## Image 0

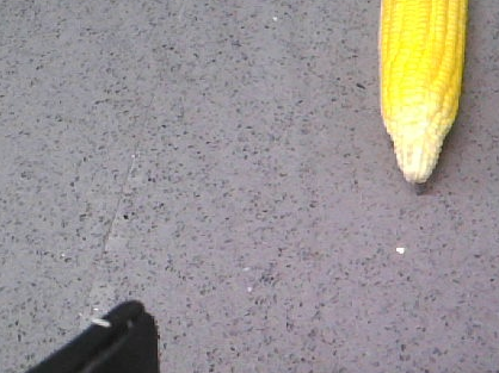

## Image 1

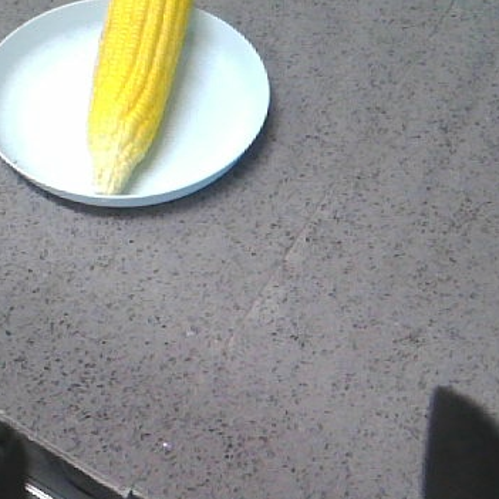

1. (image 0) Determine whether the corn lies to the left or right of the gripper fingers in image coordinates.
right
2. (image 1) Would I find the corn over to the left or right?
left
